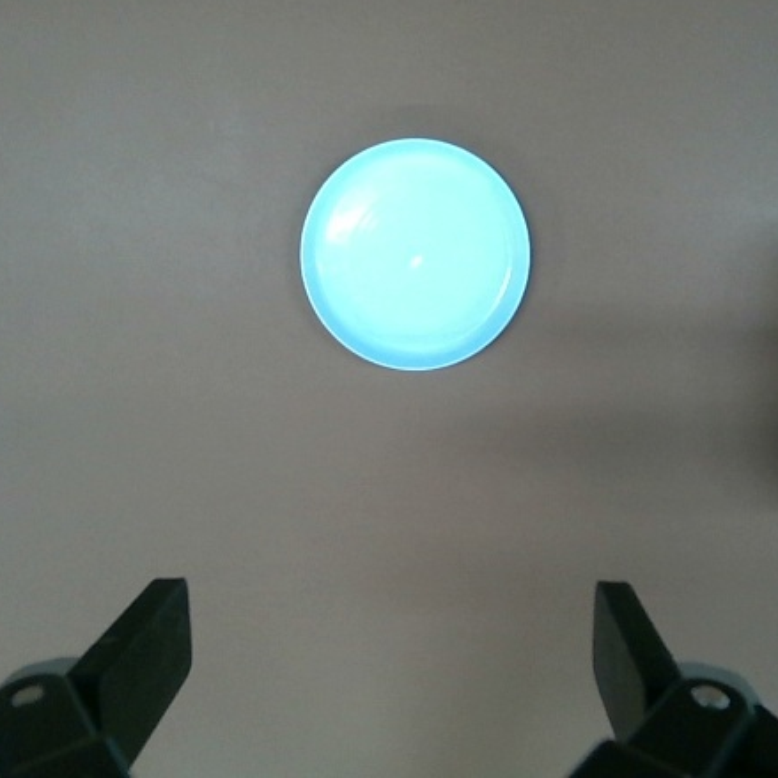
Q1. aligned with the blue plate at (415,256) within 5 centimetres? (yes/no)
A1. no

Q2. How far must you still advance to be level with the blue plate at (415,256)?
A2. 41.3 centimetres

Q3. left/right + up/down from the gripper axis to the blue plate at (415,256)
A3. 0.6 centimetres left, 11.2 centimetres up

